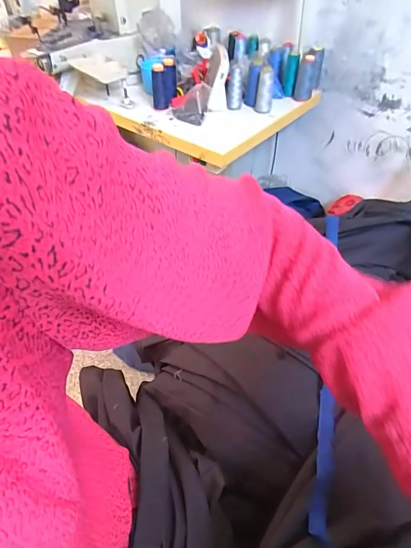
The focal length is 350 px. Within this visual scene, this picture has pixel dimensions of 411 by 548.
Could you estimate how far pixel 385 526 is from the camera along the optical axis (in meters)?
0.383

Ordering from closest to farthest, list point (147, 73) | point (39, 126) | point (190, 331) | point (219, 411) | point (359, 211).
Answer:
1. point (39, 126)
2. point (190, 331)
3. point (219, 411)
4. point (359, 211)
5. point (147, 73)

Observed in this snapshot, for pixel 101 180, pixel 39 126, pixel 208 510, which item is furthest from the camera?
pixel 208 510

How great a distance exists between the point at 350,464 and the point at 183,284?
0.382 meters

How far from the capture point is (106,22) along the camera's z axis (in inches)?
50.31

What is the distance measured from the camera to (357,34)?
1156 mm

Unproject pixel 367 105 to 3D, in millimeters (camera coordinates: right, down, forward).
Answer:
(508, -515, 1201)

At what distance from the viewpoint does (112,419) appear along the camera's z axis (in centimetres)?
49.7

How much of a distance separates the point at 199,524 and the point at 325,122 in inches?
51.56

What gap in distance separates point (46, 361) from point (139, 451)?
1.118ft

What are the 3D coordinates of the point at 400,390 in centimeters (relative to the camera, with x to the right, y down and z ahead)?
(12.4, 7.5, 21.7)

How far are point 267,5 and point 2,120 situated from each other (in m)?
1.335

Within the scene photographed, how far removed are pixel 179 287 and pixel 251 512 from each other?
15.59 inches

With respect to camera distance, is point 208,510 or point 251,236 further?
point 208,510

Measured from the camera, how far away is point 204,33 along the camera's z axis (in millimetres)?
1361

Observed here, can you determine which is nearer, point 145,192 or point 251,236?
point 145,192

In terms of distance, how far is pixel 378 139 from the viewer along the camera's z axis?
1.224 meters

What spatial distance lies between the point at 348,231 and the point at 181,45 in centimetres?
95.8

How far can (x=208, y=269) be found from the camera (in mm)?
234

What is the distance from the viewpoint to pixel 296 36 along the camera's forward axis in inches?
47.38

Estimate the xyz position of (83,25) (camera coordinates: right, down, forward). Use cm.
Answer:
(-39.3, -78.3, 125.4)

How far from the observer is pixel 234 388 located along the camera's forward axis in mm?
506

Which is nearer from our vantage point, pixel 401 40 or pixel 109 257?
pixel 109 257
